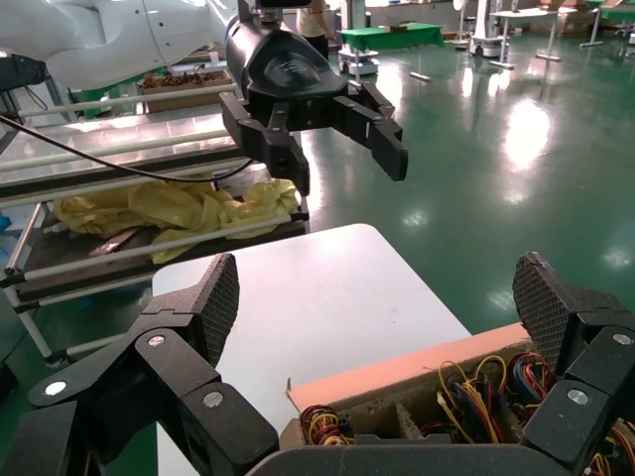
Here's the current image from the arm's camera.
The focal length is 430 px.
So how far is the surface at x=131, y=222 from the surface at x=536, y=364 (m)? Answer in JSON.
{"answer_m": 1.490}
Give the 3D distance separating the surface at x=429, y=401 and the surface at x=380, y=391. Give it in m. Answer in JSON.
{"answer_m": 0.053}
Tell me the distance from the camera to the surface at x=536, y=364. Give it in m. Answer in JSON.
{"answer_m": 0.425}
